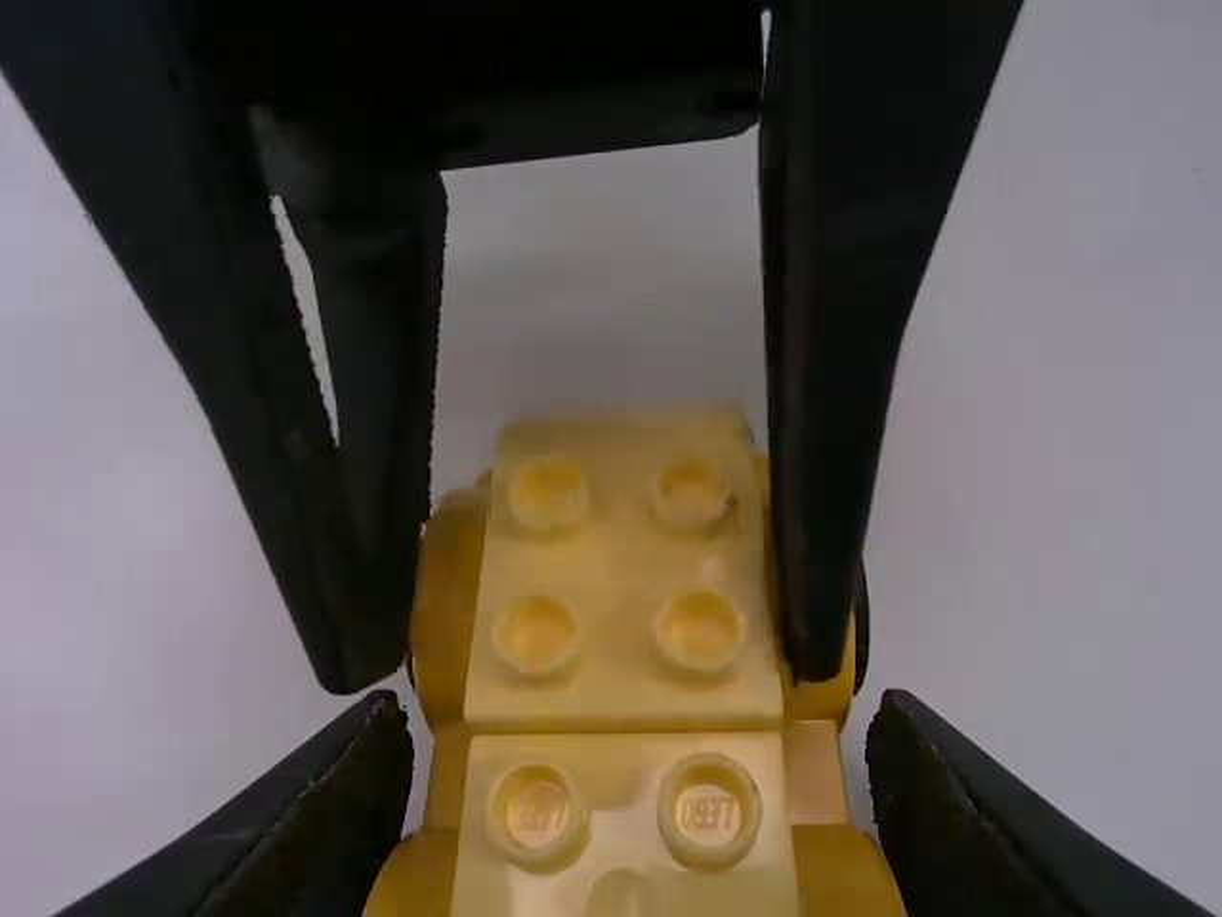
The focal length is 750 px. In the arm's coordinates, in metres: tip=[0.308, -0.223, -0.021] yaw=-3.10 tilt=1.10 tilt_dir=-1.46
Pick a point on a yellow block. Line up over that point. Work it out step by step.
Yellow block: pixel (846, 879)
Going straight down, the gripper lands at: (631, 736)
Error right in the image: about 0.023 m
Error up in the image: about -0.019 m
Image right, in the arm's axes = (cos(yaw), sin(yaw)) = (cos(-3.10), sin(-3.10)) = (-0.999, -0.042)
Image up, in the arm's axes = (-sin(yaw), cos(yaw)) = (0.042, -0.999)
Move = error right * image right + error up * image up = 0.023 * (-0.999, -0.042) + (-0.019) * (0.042, -0.999) = (-0.024, 0.018) m
New position = tip + move = (0.308, -0.223) + (-0.024, 0.018) = (0.284, -0.205) m
Distance to move = sqrt((-0.024)^2 + 0.018^2) = 0.030 m
Already lined up (within 0.02 m)? 0.030 >= 0.02, so no
